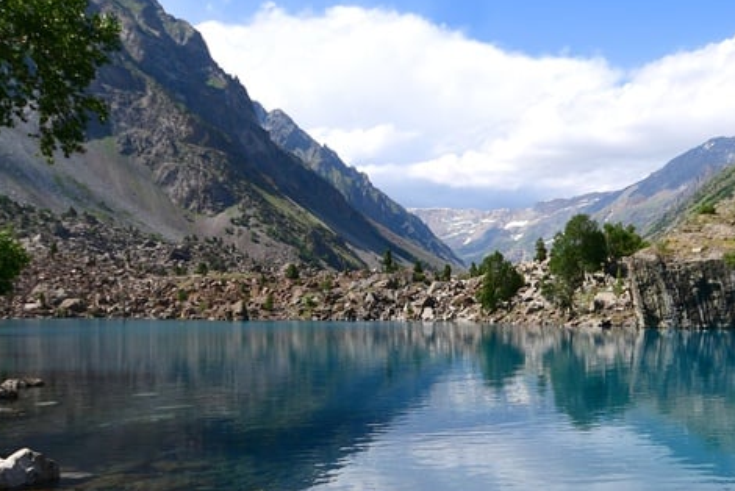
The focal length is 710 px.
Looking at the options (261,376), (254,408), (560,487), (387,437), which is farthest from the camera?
(261,376)

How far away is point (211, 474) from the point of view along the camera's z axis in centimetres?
3008

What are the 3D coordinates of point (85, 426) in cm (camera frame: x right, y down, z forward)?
(-1525, 1025, 4225)

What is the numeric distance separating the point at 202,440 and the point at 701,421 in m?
28.6

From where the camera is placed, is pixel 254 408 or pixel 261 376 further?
pixel 261 376

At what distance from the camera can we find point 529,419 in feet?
141

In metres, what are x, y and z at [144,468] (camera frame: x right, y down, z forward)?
(-9.00, 9.44, 31.19)

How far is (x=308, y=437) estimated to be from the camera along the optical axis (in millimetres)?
38662

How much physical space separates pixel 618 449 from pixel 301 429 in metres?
17.9

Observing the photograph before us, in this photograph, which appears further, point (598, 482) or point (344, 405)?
point (344, 405)

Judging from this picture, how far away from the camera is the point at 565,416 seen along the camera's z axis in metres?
43.6

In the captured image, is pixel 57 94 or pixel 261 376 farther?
pixel 261 376

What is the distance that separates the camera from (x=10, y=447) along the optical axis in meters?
35.2

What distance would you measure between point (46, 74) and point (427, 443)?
23308mm

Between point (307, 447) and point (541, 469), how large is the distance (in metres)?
12.0

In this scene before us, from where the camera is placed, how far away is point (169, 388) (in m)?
61.0

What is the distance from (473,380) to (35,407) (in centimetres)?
3459

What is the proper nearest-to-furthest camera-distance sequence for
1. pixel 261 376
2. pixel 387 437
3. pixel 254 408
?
pixel 387 437 → pixel 254 408 → pixel 261 376

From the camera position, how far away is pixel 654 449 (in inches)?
1295

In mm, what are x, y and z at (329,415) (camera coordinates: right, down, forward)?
(-2148, 11160, 46596)

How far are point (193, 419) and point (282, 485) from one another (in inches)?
702

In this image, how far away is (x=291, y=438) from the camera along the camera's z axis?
1504 inches

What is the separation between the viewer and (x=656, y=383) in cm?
5861
